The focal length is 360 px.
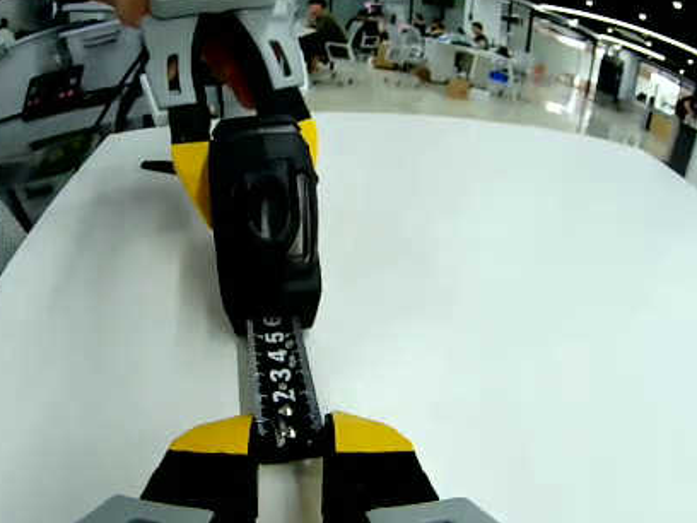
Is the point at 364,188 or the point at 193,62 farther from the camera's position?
the point at 364,188

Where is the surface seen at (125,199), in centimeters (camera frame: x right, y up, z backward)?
(-19.7, 5.3, -27.5)

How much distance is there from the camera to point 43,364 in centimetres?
13.3

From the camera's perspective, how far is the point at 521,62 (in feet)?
15.005

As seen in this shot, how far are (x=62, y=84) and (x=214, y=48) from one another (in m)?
1.099

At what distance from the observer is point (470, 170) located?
0.383 metres

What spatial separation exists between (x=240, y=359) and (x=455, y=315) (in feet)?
0.392

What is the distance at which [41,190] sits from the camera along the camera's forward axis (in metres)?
1.065

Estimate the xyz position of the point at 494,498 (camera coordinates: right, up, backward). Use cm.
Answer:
(6.2, -9.5, -11.5)

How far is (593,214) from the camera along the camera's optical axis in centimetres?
32.8

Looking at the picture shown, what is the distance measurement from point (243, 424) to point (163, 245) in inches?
6.96

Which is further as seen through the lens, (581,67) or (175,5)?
(581,67)

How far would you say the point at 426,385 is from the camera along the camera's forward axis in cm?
16.2

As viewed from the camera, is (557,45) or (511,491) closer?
(511,491)

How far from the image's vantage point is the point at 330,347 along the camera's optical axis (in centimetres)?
17.6

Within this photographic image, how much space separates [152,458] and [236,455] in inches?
2.70

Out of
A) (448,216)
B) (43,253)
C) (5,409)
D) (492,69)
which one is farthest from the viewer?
(492,69)

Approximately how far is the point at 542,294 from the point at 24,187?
170.5cm

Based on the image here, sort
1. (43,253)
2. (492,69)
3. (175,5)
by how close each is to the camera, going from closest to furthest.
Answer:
(175,5) → (43,253) → (492,69)

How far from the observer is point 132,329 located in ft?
0.545

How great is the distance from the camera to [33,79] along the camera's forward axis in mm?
757

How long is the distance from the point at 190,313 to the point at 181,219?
10.5 centimetres

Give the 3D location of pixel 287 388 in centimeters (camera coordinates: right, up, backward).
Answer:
(-2.1, -4.7, -12.7)
